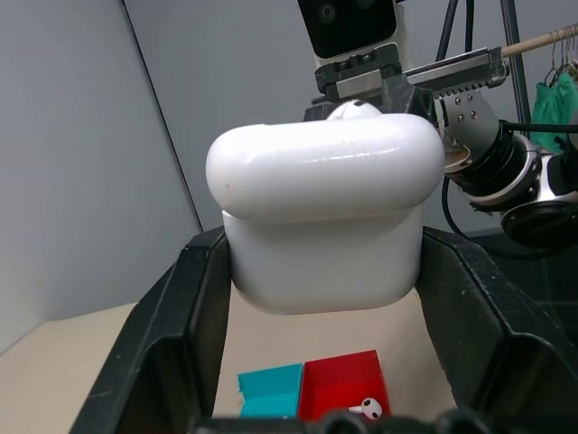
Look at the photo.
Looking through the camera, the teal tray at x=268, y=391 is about 36.1 cm away.
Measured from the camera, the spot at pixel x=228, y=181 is 7.2 cm away.
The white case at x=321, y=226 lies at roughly 8.5 cm from the camera.
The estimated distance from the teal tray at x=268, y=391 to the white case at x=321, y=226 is 32.8 cm.
